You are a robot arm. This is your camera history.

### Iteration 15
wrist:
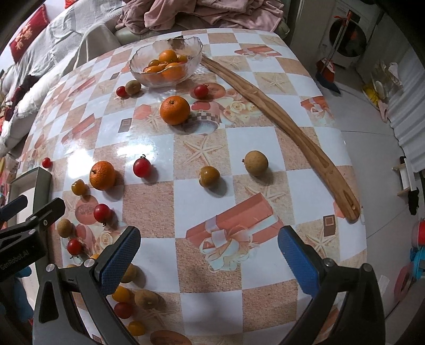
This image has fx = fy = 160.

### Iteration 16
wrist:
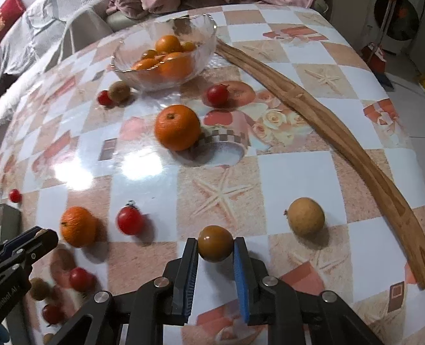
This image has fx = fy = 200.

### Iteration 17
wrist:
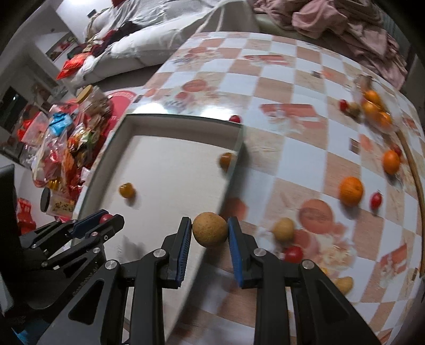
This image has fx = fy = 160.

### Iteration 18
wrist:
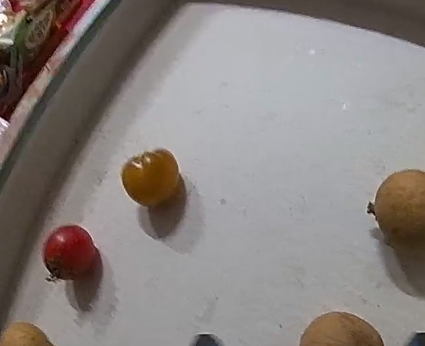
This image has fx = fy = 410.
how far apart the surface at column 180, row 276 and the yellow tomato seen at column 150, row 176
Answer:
3.9 cm
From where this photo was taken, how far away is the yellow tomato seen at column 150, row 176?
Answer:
15.0 cm
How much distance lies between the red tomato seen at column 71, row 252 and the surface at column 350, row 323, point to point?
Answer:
10.9 cm
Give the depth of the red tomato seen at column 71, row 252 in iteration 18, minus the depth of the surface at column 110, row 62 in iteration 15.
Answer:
-12.9 cm
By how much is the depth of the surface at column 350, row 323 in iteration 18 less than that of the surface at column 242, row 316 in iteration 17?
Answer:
3.9 cm
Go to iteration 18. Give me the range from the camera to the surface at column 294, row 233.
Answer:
14.0 cm
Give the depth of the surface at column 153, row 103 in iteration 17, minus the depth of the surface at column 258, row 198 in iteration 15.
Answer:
11.8 cm
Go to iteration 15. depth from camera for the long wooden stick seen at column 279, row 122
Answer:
18.6 cm
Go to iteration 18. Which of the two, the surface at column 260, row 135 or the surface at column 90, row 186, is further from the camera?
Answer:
the surface at column 90, row 186
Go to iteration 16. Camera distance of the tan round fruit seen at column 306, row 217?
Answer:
11.1 cm
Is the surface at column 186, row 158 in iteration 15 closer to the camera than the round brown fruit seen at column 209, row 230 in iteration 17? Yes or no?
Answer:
no
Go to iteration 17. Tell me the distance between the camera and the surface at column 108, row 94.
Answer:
137.1 cm
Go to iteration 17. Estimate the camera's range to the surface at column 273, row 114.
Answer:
21.8 cm
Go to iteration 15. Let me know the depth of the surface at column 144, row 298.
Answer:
12.6 cm
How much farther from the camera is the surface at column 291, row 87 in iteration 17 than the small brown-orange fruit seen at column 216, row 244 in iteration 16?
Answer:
12.5 cm
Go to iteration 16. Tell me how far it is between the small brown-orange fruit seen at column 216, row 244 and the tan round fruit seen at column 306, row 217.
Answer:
5.9 cm
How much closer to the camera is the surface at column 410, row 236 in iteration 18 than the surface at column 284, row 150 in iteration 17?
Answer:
9.0 cm
